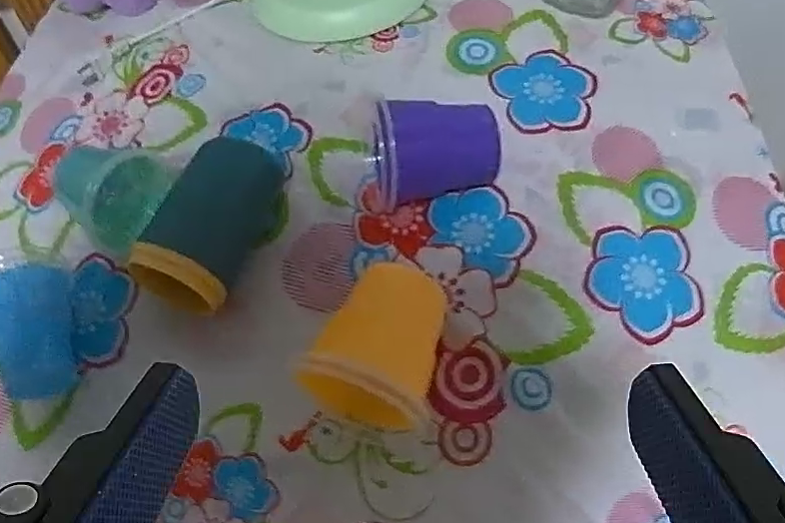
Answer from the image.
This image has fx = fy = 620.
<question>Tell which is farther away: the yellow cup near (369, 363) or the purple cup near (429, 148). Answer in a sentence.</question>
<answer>Between the yellow cup near (369, 363) and the purple cup near (429, 148), the more distant from the lens is the purple cup.</answer>
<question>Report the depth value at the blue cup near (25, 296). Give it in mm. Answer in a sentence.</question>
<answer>The camera sees the blue cup near (25, 296) at a depth of 322 mm.</answer>
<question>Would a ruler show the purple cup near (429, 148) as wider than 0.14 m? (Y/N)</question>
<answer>N.</answer>
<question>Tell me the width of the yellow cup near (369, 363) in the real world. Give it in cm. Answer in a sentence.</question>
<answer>The width across the yellow cup near (369, 363) works out to 6.0 cm.</answer>
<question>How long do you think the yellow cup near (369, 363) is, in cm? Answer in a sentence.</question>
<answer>Measured along its longest side, the yellow cup near (369, 363) is about 9.0 cm.</answer>
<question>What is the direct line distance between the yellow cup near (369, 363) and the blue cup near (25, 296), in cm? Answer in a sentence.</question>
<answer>The yellow cup near (369, 363) and the blue cup near (25, 296) sit about 22.2 cm from each other.</answer>
